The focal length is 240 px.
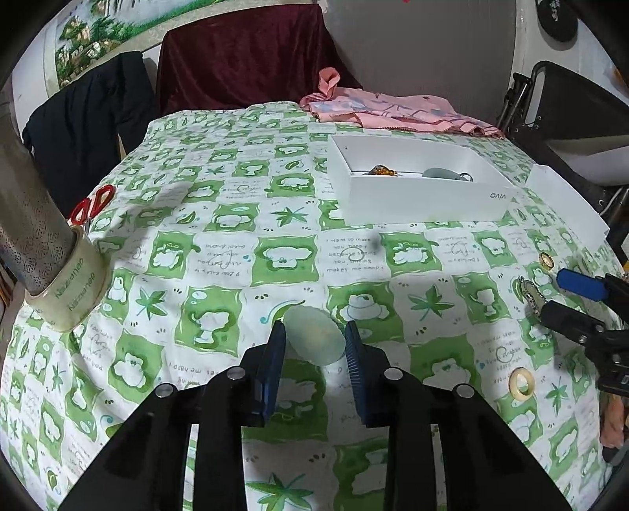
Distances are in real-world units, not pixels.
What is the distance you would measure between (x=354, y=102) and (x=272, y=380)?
0.530 metres

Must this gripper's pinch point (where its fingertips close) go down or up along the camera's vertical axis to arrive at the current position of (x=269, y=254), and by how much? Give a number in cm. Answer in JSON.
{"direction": "up", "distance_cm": 4.4}

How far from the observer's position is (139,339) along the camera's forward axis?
12.2 centimetres

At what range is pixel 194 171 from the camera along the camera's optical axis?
0.875ft

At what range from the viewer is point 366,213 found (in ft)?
0.610

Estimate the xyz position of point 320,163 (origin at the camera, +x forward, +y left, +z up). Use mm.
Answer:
(265, -6, 121)

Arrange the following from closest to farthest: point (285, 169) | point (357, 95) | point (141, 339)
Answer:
point (141, 339) < point (285, 169) < point (357, 95)

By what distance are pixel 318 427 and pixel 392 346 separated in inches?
2.36

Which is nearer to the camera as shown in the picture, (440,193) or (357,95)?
(440,193)

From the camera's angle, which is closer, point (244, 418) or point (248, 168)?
point (244, 418)

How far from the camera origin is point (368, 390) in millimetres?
72

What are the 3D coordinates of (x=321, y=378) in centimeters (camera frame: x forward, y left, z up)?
(11.5, -0.3, -5.7)

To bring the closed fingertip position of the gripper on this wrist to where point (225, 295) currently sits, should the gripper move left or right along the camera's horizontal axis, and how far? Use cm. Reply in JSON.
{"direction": "left", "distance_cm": 5.8}

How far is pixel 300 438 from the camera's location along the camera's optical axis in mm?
94

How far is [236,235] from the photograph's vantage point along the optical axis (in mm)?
182

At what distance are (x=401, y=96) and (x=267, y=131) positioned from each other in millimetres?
604

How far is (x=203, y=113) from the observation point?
0.447 metres

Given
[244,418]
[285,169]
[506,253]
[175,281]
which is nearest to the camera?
[244,418]

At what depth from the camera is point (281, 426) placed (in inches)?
3.85

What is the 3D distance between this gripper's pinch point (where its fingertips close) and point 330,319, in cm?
1.1

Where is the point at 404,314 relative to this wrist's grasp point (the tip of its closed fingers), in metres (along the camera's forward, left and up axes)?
(0.009, -0.055, 0.006)

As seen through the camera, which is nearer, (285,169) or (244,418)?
(244,418)

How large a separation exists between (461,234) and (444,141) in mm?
275

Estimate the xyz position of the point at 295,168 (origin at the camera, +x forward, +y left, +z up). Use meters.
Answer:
(0.255, 0.022, 0.112)

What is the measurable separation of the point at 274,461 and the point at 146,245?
0.189 metres

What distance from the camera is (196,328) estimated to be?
0.131 metres

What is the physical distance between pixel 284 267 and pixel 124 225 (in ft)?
0.628
